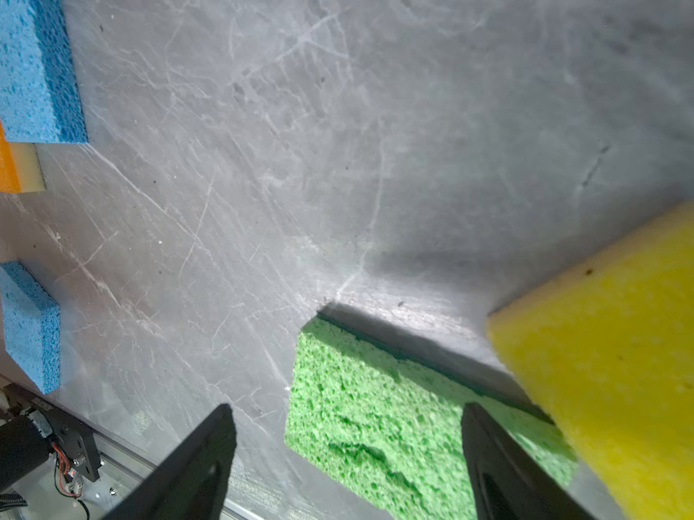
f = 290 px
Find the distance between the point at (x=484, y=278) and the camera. approx. 11.6 cm
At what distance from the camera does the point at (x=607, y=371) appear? approx. 9.0 cm
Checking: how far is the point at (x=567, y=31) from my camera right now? approx. 8.7 cm
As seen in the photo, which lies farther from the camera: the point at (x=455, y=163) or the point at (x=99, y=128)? the point at (x=99, y=128)
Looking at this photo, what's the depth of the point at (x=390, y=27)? approx. 10.6 cm
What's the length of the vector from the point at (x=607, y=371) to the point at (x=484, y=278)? approx. 4.4 cm
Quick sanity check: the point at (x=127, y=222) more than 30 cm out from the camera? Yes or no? no
